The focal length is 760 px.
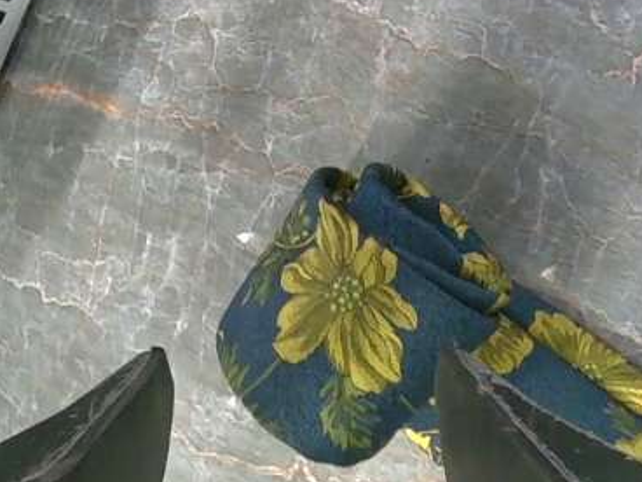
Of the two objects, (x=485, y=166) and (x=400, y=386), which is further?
(x=485, y=166)

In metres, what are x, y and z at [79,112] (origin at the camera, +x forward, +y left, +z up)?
(0.310, 0.099, 0.052)

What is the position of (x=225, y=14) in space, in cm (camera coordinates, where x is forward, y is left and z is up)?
(27.3, 3.4, 8.0)

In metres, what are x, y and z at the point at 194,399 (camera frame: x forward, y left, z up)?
(0.276, 0.047, -0.058)

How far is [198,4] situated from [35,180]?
0.107 meters

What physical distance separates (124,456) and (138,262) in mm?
189

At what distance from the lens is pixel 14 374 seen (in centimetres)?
32.7

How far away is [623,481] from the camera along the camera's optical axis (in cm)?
8.3

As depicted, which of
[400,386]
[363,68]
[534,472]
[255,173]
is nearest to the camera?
[534,472]

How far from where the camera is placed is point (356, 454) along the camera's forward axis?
177 mm

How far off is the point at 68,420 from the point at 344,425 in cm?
8.0

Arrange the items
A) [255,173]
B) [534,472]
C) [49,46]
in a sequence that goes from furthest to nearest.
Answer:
1. [49,46]
2. [255,173]
3. [534,472]

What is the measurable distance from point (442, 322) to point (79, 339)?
19.1 cm

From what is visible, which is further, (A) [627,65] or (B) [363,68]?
(B) [363,68]

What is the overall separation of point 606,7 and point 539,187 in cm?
5.1

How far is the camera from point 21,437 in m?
0.098

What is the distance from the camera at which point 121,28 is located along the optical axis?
11.76 inches

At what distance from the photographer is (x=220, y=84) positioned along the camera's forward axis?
273mm

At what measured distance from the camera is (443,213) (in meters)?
0.209

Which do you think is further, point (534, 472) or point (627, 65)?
point (627, 65)

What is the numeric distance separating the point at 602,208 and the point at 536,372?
4.8 centimetres

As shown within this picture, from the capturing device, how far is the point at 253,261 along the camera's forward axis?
0.264 meters

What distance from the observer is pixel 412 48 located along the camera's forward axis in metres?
0.236
